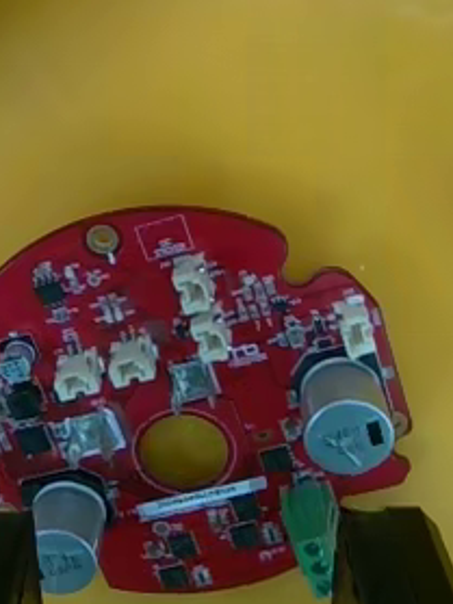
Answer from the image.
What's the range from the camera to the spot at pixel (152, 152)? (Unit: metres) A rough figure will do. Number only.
0.17
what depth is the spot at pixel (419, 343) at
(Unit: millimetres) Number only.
180
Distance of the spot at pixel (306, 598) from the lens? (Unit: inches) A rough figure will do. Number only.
8
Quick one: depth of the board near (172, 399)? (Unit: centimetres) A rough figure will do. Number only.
18
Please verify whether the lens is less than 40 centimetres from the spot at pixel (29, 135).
Yes
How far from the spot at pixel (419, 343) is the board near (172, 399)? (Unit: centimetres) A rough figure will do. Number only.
5
